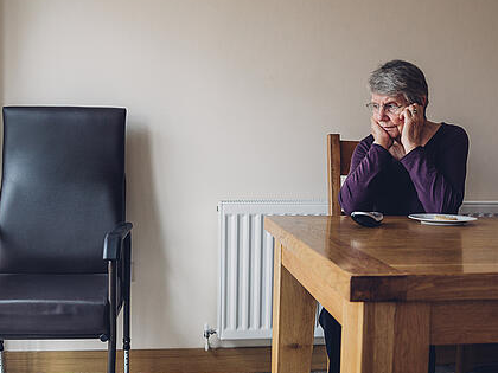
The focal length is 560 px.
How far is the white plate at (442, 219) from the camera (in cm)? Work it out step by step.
Opposite edges: (408, 217), (477, 219)
True span: about 19.5 cm
Span in the image = sqrt((477 - 408)^2 + (219 - 217)^2) = 69 px
Depth = focal length * true span / span in the image = 560 * 19.5 / 69 = 158.3 cm
